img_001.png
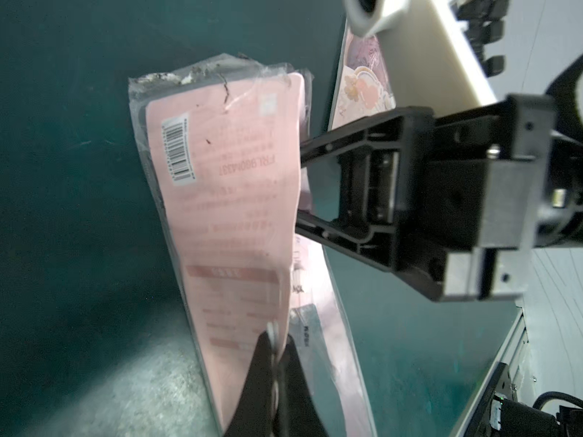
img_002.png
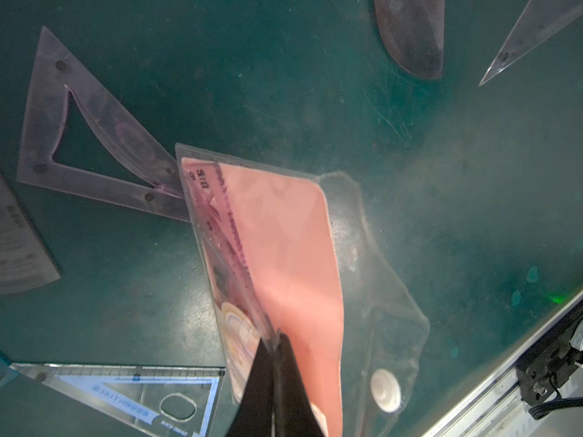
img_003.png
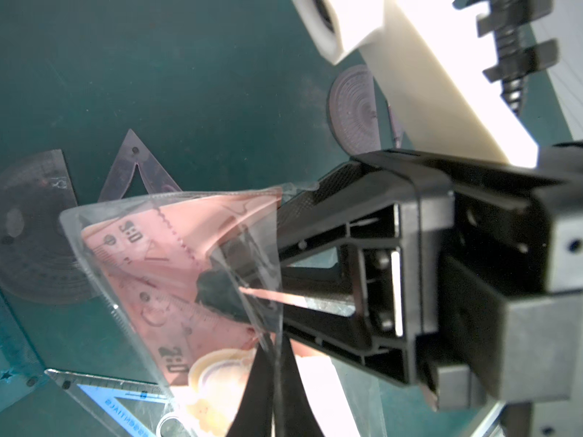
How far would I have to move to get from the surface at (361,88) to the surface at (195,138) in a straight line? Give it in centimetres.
17.4 cm.
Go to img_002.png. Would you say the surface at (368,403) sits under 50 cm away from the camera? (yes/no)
Yes.
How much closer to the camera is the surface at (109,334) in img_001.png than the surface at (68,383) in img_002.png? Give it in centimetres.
2.4 cm.
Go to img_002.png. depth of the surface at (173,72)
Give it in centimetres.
12.0 cm.
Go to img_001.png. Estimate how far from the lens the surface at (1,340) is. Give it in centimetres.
8.6 cm.
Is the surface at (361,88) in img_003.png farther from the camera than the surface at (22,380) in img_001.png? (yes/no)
Yes.
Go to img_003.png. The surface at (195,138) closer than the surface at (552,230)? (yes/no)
No.
